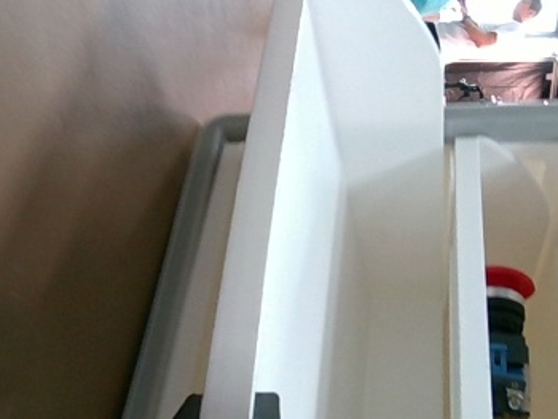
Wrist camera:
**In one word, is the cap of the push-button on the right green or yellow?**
Red

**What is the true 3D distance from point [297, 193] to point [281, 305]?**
roughly 5.5 centimetres

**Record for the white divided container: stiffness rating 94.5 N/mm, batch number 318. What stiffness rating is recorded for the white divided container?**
94.5 N/mm

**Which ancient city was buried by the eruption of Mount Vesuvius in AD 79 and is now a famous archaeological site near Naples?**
Pompeii

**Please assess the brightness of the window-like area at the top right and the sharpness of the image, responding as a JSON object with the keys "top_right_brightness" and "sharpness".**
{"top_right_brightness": "very bright", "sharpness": "somewhat soft"}

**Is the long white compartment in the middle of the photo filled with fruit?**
No, it is not.

